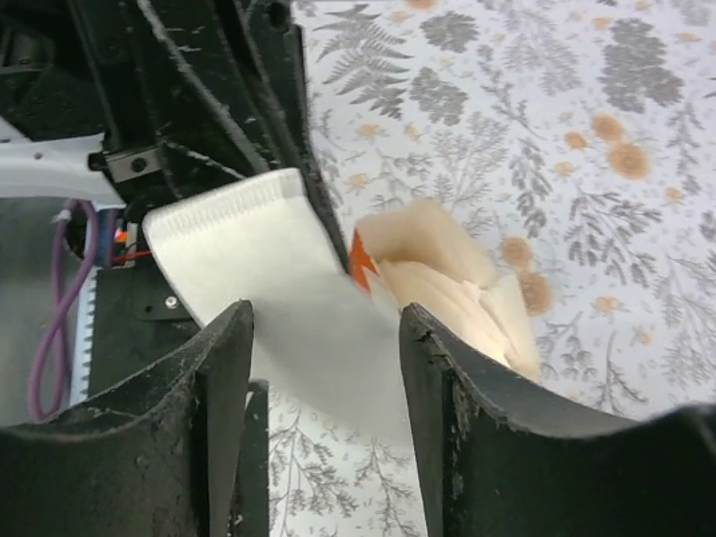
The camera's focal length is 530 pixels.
### Range to the spot at pixel (211, 508) (cm)?
9.8 centimetres.

### What's the length of the vector from the spot at pixel (588, 217) to the spot at pixel (322, 524) (cm)?
35.9 centimetres.

### Report the depth value at the spot at pixel (322, 524). Measure in cm.
39.7 centimetres.

### Can you measure the spot at pixel (611, 315) to the spot at pixel (176, 189) (cm)?
41.1 centimetres.

### In the actual world, the spot at pixel (211, 508) is how far from the spot at pixel (611, 291) (cm)?
45.7 centimetres.

### Who's closer to the camera, the spot at pixel (120, 424) or the spot at pixel (588, 217)?
The spot at pixel (120, 424).

### Need to know the nearer one: the spot at pixel (176, 189) or the spot at pixel (611, 291).
The spot at pixel (176, 189).

